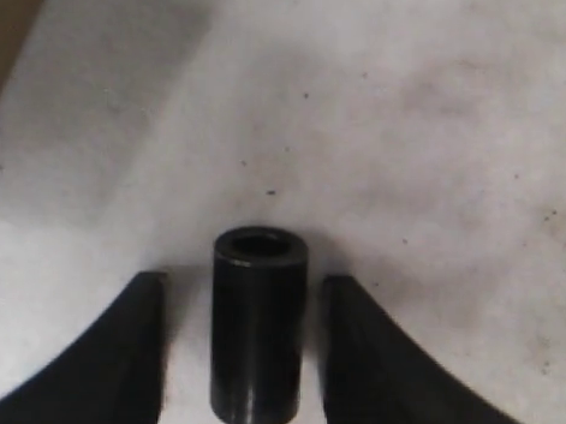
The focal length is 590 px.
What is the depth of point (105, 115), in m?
0.11
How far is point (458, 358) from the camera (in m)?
0.12
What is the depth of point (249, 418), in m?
0.11
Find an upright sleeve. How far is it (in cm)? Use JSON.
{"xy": [257, 344], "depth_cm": 10.6}
